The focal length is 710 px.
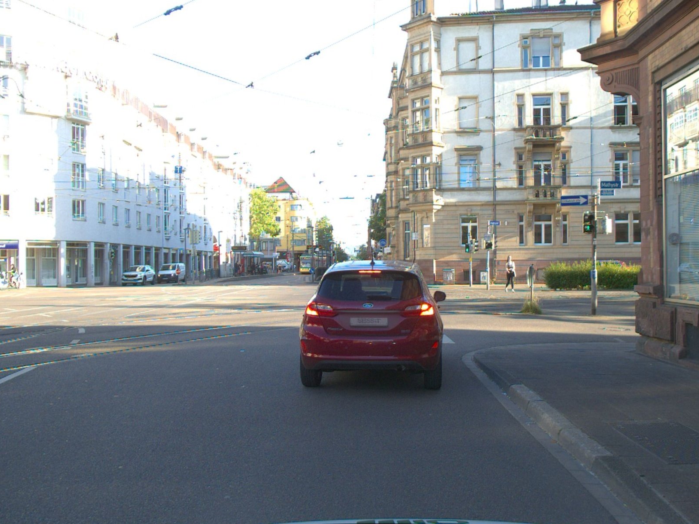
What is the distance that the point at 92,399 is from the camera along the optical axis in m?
7.85

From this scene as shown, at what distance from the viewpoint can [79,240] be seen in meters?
56.3

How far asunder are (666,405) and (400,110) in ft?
168

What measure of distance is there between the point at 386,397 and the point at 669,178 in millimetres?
5468

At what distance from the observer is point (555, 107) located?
48047 mm

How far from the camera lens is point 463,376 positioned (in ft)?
30.1

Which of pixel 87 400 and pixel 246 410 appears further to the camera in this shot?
pixel 87 400

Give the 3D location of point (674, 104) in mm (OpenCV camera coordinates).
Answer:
(4801, -2216, 10243)

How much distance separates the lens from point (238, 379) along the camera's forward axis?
30.0ft

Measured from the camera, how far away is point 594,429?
233 inches

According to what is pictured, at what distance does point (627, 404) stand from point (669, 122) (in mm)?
5028

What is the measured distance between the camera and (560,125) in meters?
47.1

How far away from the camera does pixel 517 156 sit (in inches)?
1914

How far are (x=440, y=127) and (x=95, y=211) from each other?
1140 inches

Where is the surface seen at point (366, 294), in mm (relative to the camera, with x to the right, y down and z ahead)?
(189, 334, 7745)

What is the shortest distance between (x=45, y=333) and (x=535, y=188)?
3751cm

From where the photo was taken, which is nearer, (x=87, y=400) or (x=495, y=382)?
(x=87, y=400)

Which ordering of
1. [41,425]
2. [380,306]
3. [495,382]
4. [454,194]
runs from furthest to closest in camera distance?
[454,194], [495,382], [380,306], [41,425]

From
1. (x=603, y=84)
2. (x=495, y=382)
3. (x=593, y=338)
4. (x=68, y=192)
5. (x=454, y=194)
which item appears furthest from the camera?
(x=68, y=192)

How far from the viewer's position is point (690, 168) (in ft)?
31.2

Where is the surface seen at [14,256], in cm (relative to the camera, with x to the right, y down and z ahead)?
(-2558, -41, 5488)

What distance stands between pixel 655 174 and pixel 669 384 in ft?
12.8

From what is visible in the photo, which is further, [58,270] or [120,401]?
[58,270]
